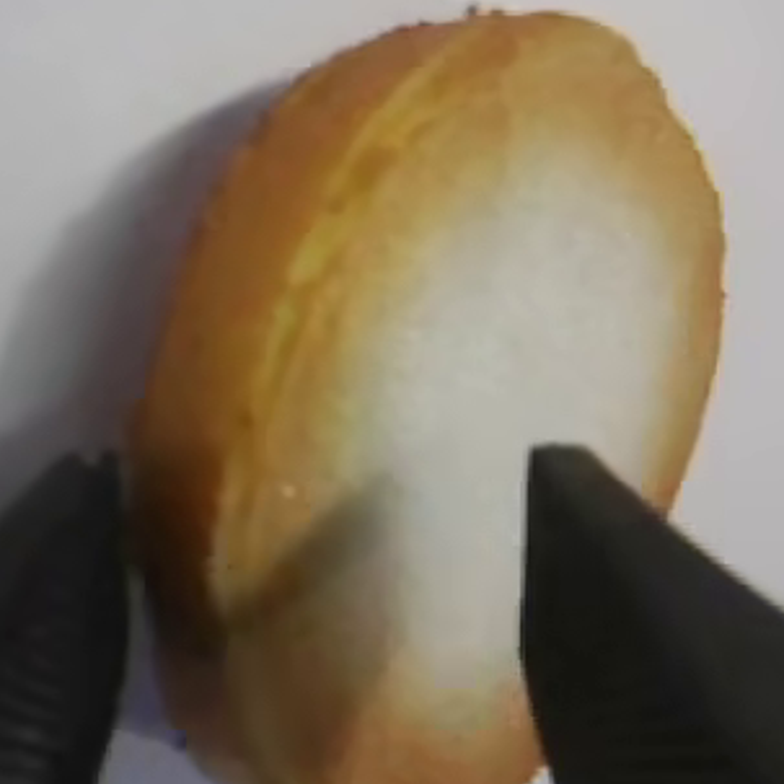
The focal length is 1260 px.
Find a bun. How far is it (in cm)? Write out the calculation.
Position in the image: (441, 386)
Opposite edges: (227, 782), (602, 24)
Size in the image = sqrt((602 - 227)^2 + (782 - 24)^2) = 846 px
Actual size ≈ 8.5 cm
Depth = focal length * actual size / size in the image = 1260 * 8.5 / 846 = 12.7 cm
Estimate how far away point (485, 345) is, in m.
0.128
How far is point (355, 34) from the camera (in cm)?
14.6
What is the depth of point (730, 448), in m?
0.206
